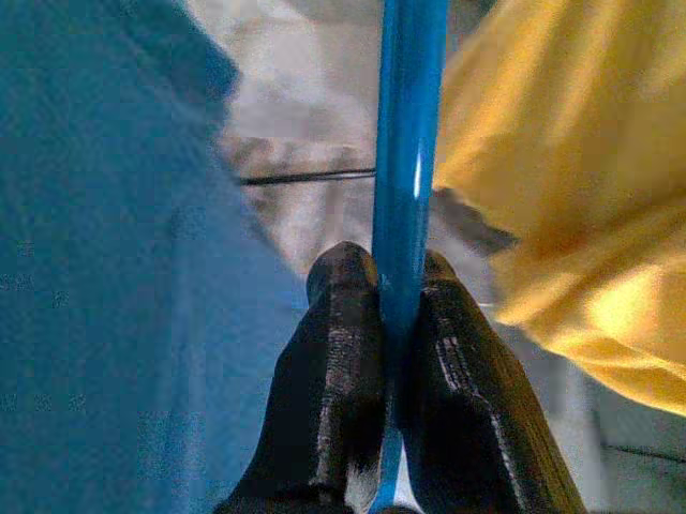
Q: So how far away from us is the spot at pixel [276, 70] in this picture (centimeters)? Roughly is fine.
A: approx. 88 centimeters
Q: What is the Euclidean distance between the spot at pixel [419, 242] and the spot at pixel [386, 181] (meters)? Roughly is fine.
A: approx. 0.01 meters
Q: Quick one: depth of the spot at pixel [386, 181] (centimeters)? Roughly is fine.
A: approx. 7 centimeters
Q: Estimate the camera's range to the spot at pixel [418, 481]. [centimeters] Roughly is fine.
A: approx. 7 centimeters
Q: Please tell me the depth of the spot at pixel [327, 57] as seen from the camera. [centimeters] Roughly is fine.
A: approx. 90 centimeters
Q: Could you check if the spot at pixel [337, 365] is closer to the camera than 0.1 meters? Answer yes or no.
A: yes
